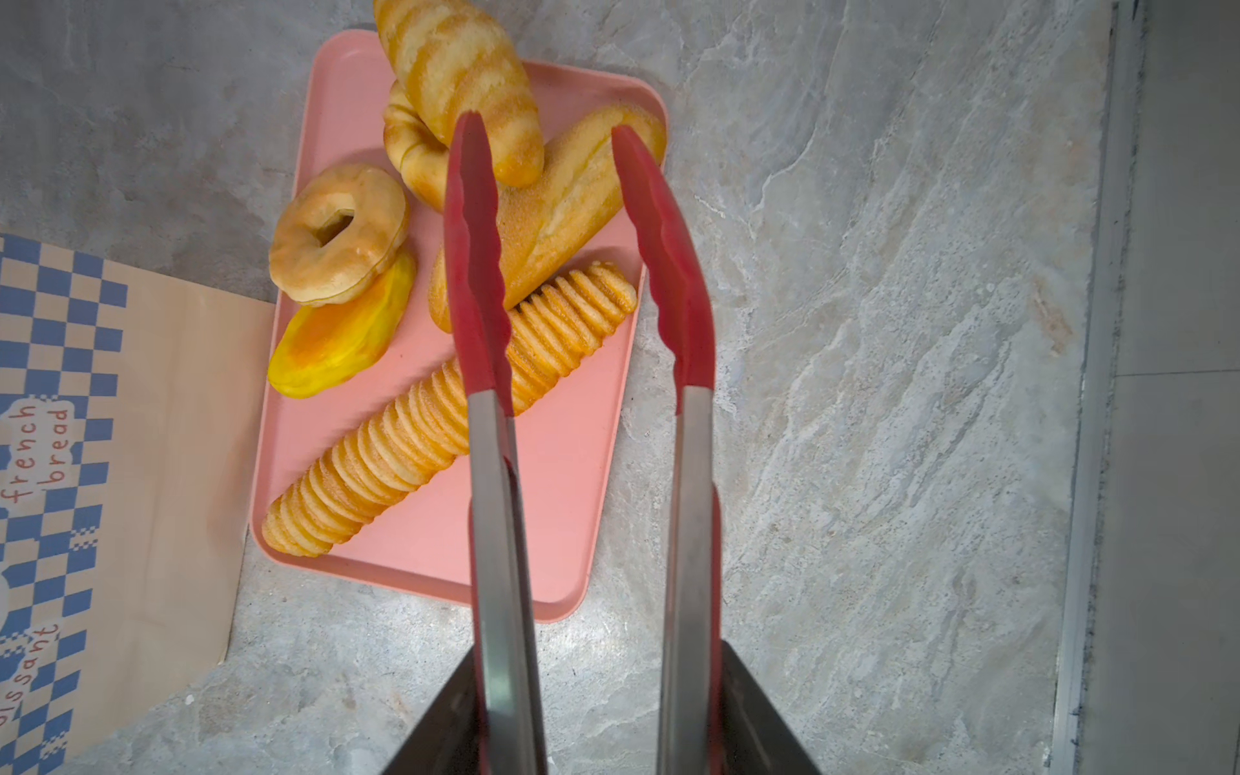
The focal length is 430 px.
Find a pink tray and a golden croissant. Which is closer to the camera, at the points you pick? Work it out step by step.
Pink tray: pixel (411, 553), depth ≈ 34.5 cm
Golden croissant: pixel (449, 50), depth ≈ 23.2 cm
Comparison: 23.2 < 34.5
Closer to the camera: golden croissant
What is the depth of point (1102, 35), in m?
0.31
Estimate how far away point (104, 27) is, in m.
0.34
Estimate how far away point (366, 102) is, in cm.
32.9
